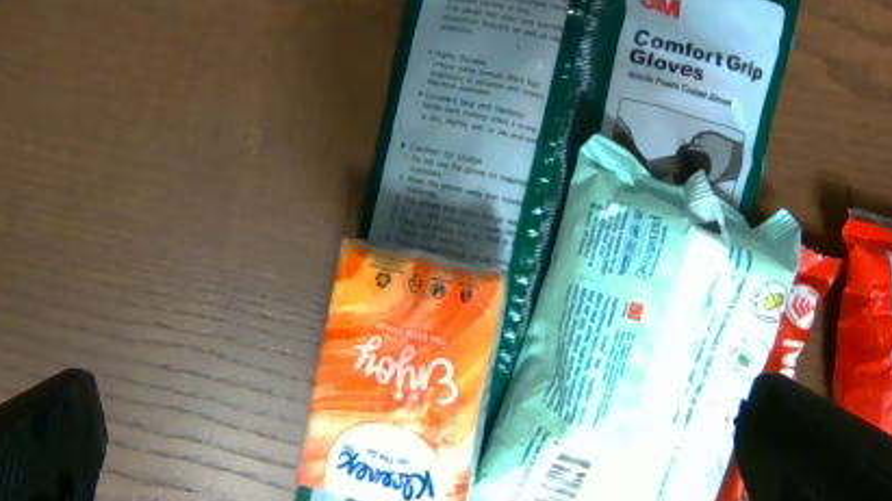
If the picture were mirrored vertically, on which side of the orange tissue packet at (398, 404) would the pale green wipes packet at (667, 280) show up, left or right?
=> Right
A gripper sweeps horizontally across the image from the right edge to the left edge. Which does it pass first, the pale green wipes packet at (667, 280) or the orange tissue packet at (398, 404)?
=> The pale green wipes packet
